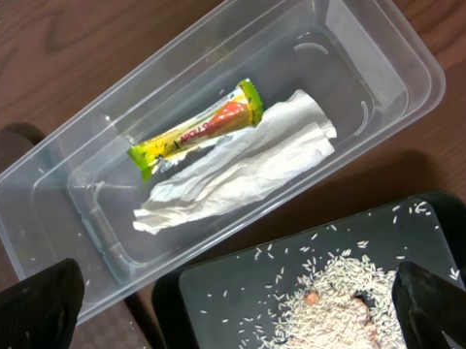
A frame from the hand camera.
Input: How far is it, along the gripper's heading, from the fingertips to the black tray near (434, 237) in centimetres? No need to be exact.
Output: 15 cm
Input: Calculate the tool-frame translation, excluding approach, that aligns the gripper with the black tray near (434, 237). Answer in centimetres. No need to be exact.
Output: Right by 17 cm, then down by 9 cm
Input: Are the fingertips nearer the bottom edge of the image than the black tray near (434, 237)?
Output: Yes
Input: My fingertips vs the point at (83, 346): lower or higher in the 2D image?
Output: Higher
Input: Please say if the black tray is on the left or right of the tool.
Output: Right
